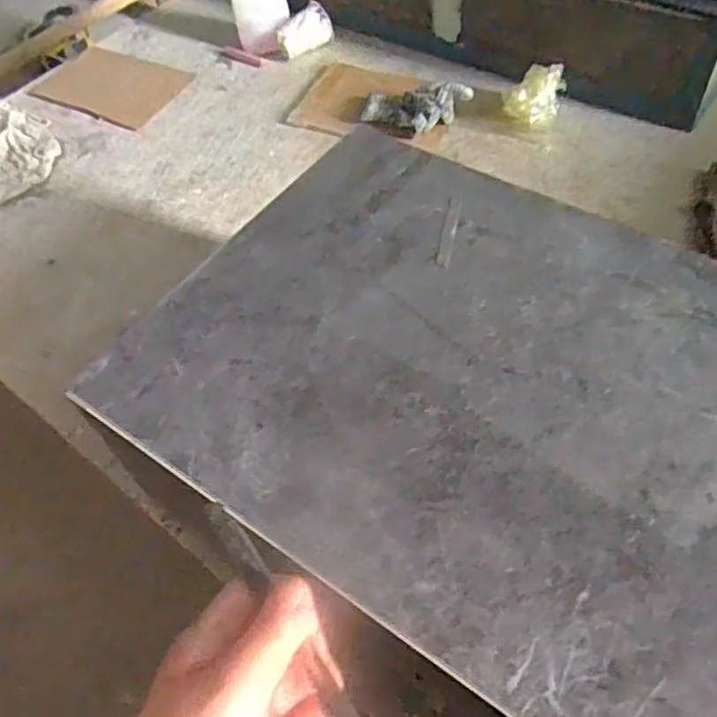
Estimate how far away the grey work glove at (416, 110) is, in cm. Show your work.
Endpoints: (359, 115), (473, 96)
Real span: about 16.5 cm
Span in pixels = sqrt((473 - 359)^2 + (115 - 96)^2) = 116 px
Focal length: about 670 px
Distance from the camera = focal length * real span / span in pixels = 670 * 16.5 / 116 = 95.3 cm
